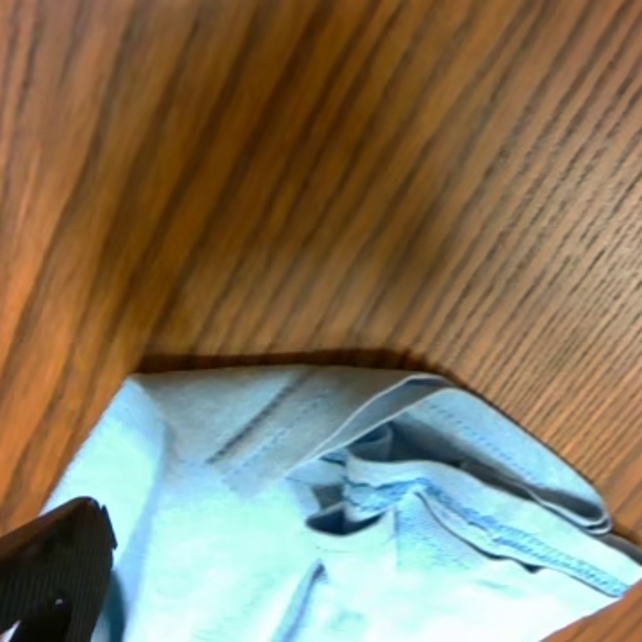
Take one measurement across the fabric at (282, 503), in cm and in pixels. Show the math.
True span ≈ 15.6 cm
Edge pixels: (49, 505), (601, 501)
Apparent span = √((601 − 49)² + (505 − 501)²) = 552 px
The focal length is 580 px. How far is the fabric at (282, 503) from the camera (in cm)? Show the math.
Depth = focal length × true span / apparent span = 580 × 15.6 / 552 = 16.4 cm
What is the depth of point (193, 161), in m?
0.116
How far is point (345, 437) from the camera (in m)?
0.143
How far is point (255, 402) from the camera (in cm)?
14.1
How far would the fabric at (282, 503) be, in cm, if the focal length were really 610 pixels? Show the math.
Depth = focal length × true span / apparent span = 610 × 15.6 / 552 = 17.2 cm
